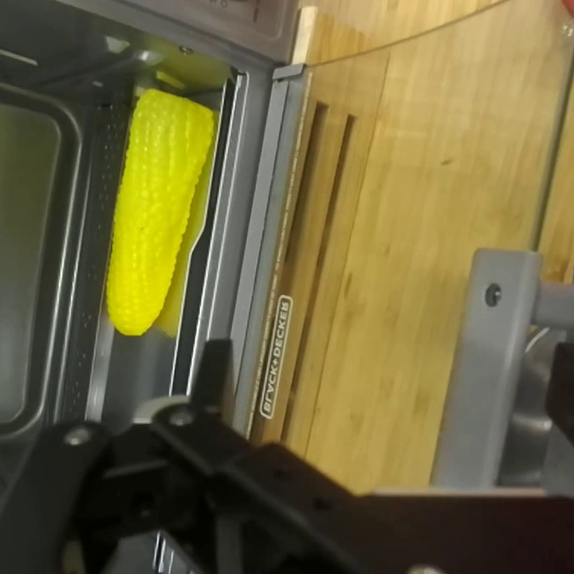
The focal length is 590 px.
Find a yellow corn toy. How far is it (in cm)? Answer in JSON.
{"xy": [159, 211], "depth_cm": 36.0}
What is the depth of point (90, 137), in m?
0.487
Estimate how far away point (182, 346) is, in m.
0.343
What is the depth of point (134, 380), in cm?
39.5
